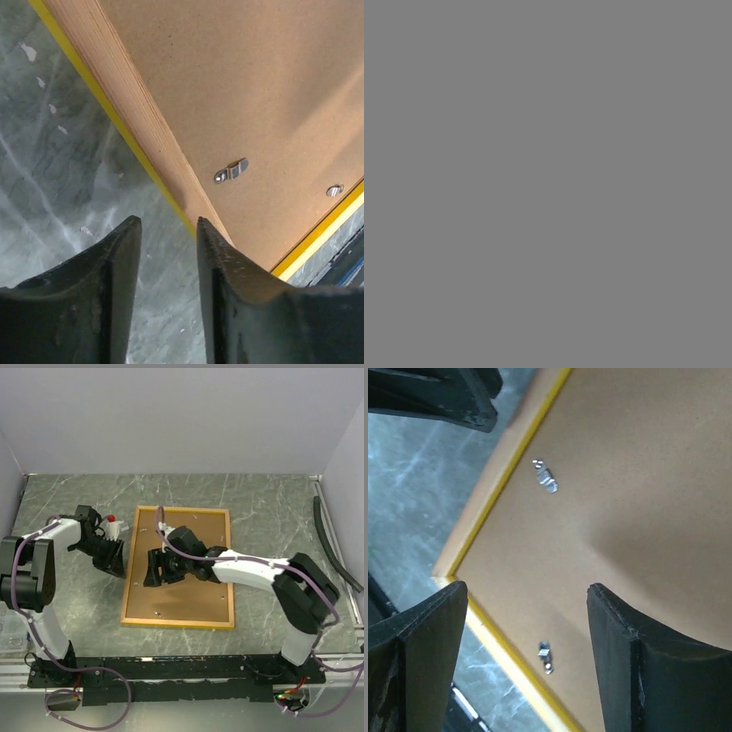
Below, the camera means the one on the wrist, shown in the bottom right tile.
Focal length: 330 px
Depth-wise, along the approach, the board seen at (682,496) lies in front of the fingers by 4.1 cm.
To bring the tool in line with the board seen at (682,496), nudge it right.
